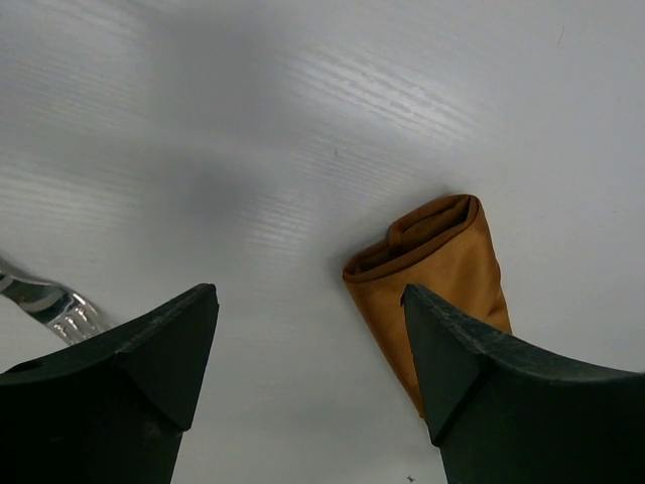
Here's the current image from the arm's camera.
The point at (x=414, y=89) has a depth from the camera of 7.9 in.
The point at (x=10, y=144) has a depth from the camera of 6.3 in.
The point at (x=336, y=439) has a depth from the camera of 12.2 in.
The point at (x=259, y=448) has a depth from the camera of 11.3 in.
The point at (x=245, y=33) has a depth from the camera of 6.6 in.
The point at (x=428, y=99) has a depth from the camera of 8.1 in.
